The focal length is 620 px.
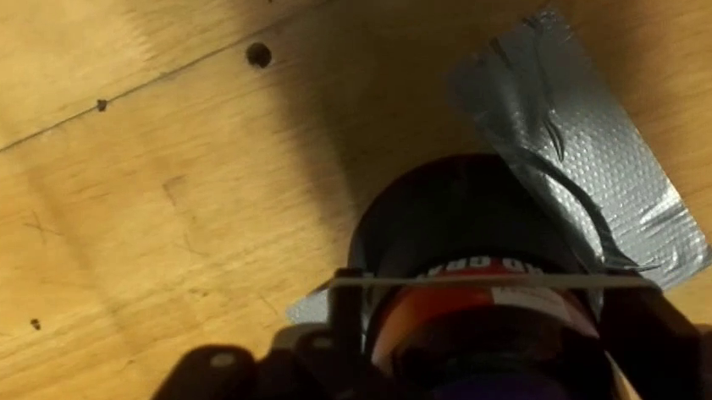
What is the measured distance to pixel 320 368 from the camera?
0.113 m

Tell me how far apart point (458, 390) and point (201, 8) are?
175 millimetres

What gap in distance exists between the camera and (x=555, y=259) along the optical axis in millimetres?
191

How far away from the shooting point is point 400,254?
0.677 feet

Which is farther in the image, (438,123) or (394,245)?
(438,123)

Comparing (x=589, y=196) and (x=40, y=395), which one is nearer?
(x=589, y=196)

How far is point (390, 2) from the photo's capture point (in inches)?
9.07

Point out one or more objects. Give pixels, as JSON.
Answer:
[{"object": "pale rubber band", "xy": [502, 282]}]

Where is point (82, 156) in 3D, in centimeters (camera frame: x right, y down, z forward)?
(-11.4, -1.8, 26.3)

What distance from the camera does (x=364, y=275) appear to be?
15.6 centimetres

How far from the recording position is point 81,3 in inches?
9.57

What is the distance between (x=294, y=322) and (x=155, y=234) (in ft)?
0.235

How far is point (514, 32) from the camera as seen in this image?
0.229 meters

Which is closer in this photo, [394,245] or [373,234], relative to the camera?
[394,245]

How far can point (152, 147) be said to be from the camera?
0.258 metres

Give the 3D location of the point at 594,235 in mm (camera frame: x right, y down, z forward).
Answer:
(96, 14, 248)

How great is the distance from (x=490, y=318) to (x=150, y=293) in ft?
0.598

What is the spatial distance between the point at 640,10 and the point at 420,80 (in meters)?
0.082
